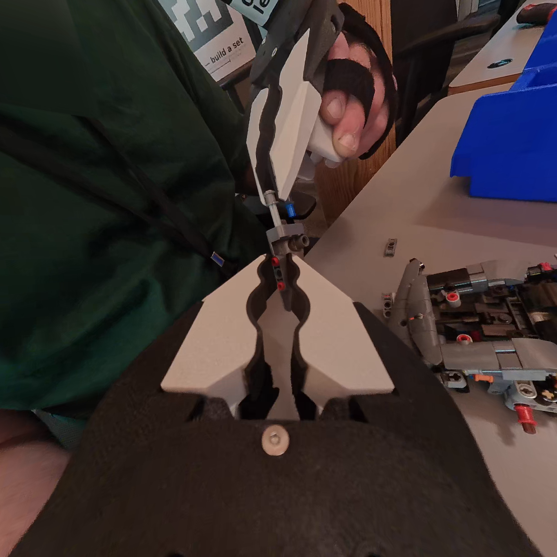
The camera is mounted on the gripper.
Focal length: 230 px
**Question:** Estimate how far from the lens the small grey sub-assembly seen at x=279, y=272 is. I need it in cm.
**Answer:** 14.6 cm

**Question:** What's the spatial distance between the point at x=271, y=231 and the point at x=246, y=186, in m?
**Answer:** 0.286 m

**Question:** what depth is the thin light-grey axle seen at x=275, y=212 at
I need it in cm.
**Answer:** 14.1 cm

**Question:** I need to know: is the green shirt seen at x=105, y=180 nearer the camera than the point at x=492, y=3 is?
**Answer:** Yes

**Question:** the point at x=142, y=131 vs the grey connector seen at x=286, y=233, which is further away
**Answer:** The point at x=142, y=131

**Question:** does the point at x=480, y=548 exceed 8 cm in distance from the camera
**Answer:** No

